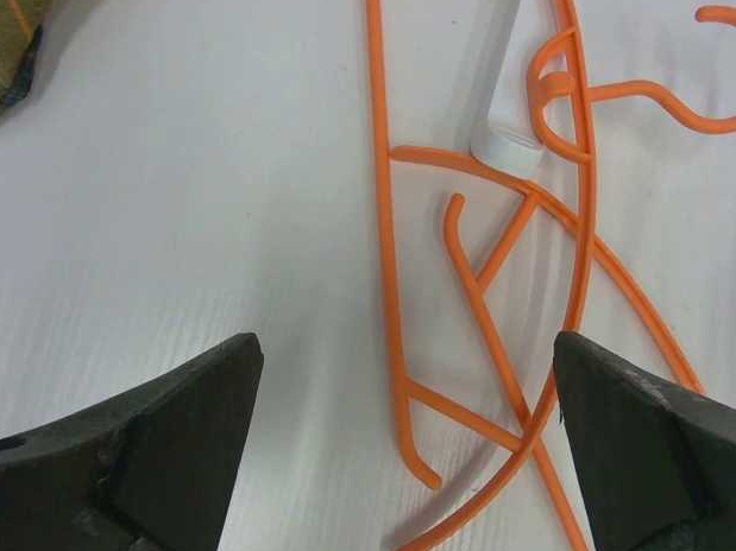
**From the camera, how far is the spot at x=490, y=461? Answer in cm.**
22.5

